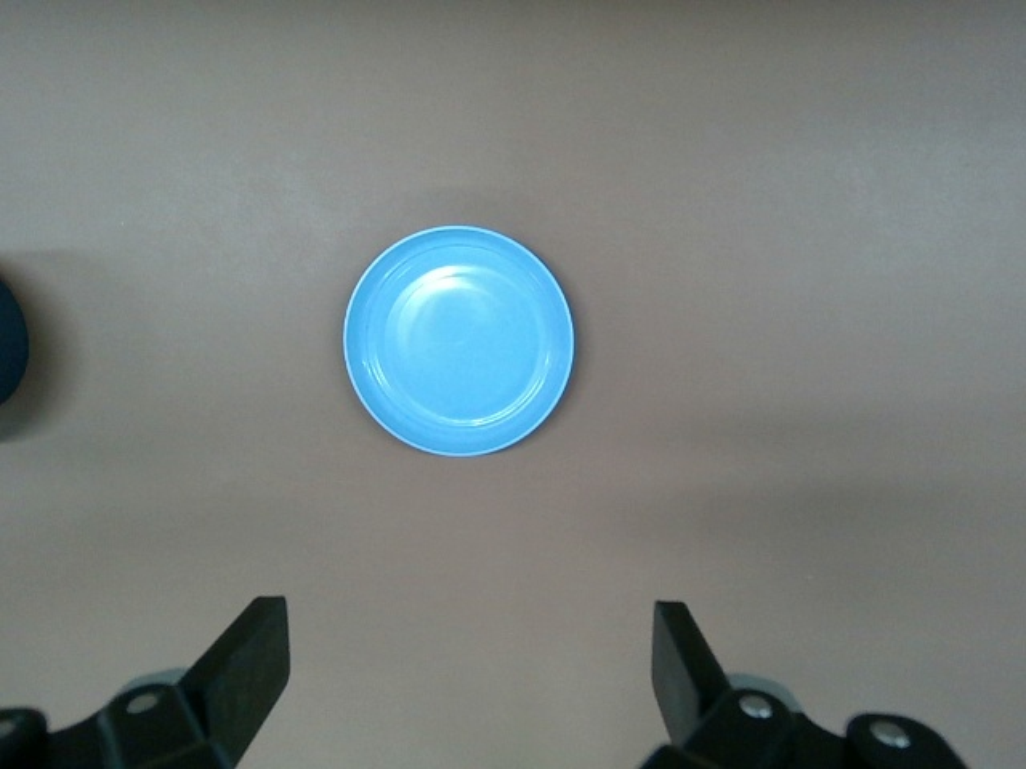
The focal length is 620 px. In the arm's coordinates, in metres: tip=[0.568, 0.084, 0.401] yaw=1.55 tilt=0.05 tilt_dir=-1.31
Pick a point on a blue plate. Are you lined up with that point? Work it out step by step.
Blue plate: at (459, 343)
Where the gripper would land: (522, 397)
Error right in the picture ≈ -0.055 m
Error up in the picture ≈ 0.048 m
Picture right, in the arm's axes = (cos(yaw), sin(yaw)) = (cos(1.55), sin(1.55)) = (0.021, 1.000)
Picture up, in the arm's axes = (-sin(yaw), cos(yaw)) = (-1.000, 0.021)
Move = error right × picture right + error up × picture up = -0.055 × (0.021, 1.000) + 0.048 × (-1.000, 0.021) = (-0.049, -0.054) m
Target = tip + move = (0.568, 0.084) + (-0.049, -0.054) = (0.519, 0.030) m
Length of the move = √((-0.049)² + (-0.054)²) = 0.073 m
Lined up (within 0.02 m)? 0.073 ≥ 0.02, so no
